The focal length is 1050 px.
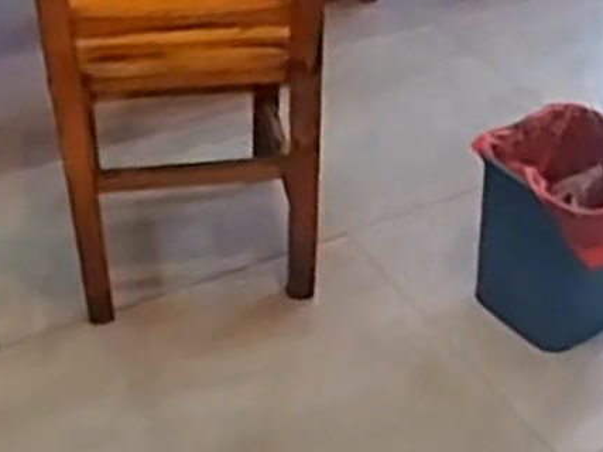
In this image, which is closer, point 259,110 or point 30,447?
point 30,447

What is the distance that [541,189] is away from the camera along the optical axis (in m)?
1.42

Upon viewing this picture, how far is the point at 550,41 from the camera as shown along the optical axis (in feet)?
7.69

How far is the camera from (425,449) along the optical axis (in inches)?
55.32

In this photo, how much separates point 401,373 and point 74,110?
1.922ft

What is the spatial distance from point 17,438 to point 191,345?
290 millimetres

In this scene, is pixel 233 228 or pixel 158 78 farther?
pixel 233 228

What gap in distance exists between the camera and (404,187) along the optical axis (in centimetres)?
189.9

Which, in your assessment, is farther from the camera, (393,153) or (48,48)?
(393,153)

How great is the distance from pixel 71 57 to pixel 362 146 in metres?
0.70

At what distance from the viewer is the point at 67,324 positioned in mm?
1622

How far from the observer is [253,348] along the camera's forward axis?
155.8 cm

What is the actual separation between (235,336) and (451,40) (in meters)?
1.07

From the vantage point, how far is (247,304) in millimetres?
1657

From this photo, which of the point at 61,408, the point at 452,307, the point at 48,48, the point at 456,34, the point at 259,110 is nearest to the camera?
the point at 48,48

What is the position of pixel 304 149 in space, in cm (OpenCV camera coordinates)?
(0.4, -10.7, 147.5)

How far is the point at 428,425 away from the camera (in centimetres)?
143.6

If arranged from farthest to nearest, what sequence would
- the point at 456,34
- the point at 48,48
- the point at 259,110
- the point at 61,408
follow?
the point at 456,34 → the point at 259,110 → the point at 61,408 → the point at 48,48

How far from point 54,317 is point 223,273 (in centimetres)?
27.4

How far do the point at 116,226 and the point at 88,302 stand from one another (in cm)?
16.1

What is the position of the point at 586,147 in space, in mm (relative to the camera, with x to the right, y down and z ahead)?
(440, -121, 1600)

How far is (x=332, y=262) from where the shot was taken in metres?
1.75

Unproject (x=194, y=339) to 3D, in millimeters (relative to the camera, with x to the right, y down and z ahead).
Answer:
(-159, 170, 1577)
